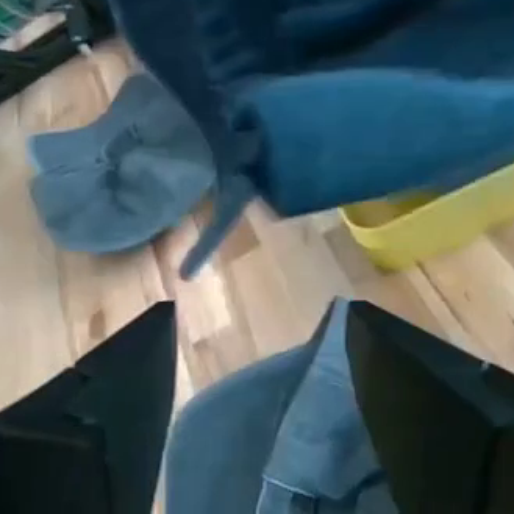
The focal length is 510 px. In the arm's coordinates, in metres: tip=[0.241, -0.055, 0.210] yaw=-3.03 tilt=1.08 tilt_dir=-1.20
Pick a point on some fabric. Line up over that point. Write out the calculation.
Fabric: at (124, 169)
Going straight down, the gripper lands at: (419, 501)
Gap right in the image ~ -0.205 m
Gap up in the image ~ 0.302 m
Image right, in the arm's axes = (cos(yaw), sin(yaw)) = (cos(-3.03), sin(-3.03)) = (-0.994, -0.111)
Image up, in the arm's axes = (-sin(yaw), cos(yaw)) = (0.111, -0.994)
Move = gap right * image right + gap up * image up = -0.205 * (-0.994, -0.111) + 0.302 * (0.111, -0.994) = (0.237, -0.277) m
Target = tip + move = (0.241, -0.055) + (0.237, -0.277) = (0.478, -0.332) m
Distance to move = sqrt(0.237**2 + (-0.277)**2) = 0.365 m
Lined up before moving (within 0.02 m)? 0.365 >= 0.02, so no
